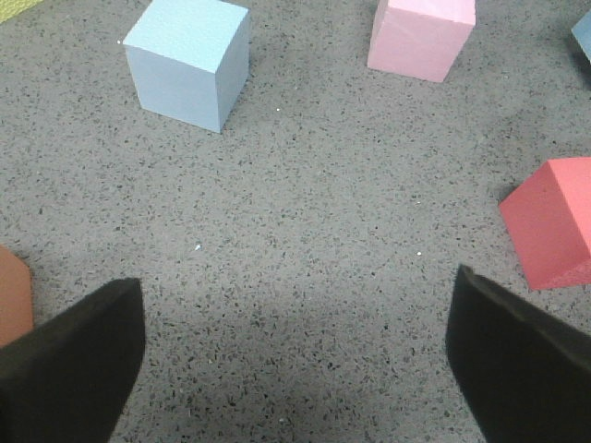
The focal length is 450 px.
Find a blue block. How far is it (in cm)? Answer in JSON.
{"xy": [186, 45], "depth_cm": 27.8}
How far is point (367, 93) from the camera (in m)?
0.355
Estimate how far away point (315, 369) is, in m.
0.255
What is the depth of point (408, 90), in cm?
36.0
